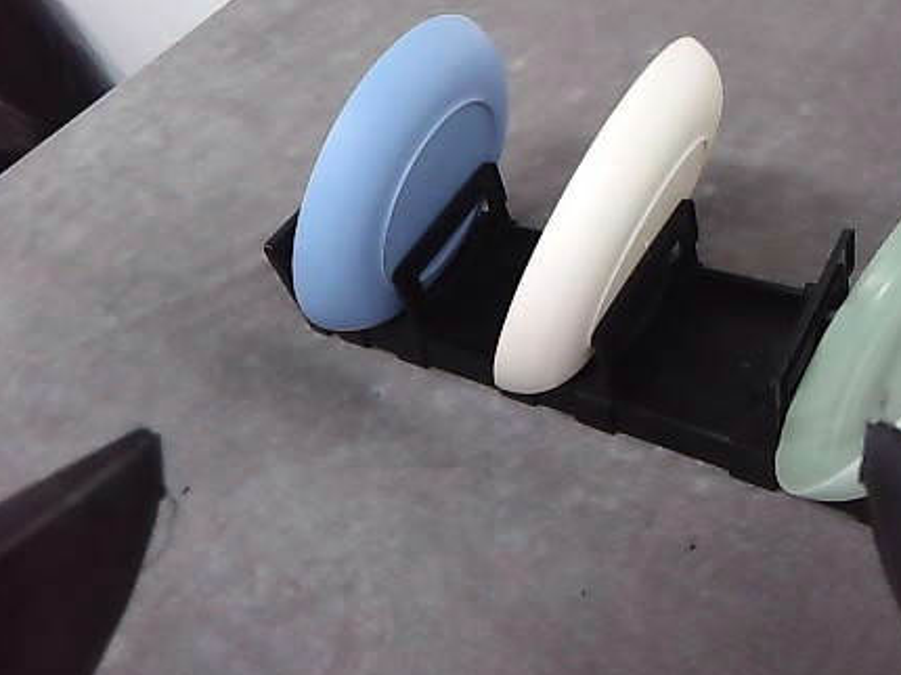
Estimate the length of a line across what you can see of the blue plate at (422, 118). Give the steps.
Physical size: about 18.5 cm
Opposite edges: (304, 314), (483, 33)
Size in pixels = sqrt((483 - 304)^2 + (314 - 33)^2) = 333 px
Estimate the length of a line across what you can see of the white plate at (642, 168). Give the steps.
Physical size: about 17.7 cm
Opposite edges: (503, 389), (711, 57)
Size in pixels = sqrt((711 - 503)^2 + (389 - 57)^2) = 392 px
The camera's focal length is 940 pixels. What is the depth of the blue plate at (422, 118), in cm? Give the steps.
Depth = focal length * physical size / size in pixels = 940 * 18.5 / 333 = 52.2 cm
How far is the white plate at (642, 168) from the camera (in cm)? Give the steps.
Depth = focal length * physical size / size in pixels = 940 * 17.7 / 392 = 42.4 cm
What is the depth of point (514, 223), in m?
0.629
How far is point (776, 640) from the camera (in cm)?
41.0
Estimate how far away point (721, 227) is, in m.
0.600
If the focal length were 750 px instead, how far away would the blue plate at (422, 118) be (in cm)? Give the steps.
Depth = focal length * physical size / size in pixels = 750 * 18.5 / 333 = 41.7 cm
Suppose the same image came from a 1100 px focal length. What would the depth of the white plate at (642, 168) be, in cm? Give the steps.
Depth = focal length * physical size / size in pixels = 1100 * 17.7 / 392 = 49.7 cm
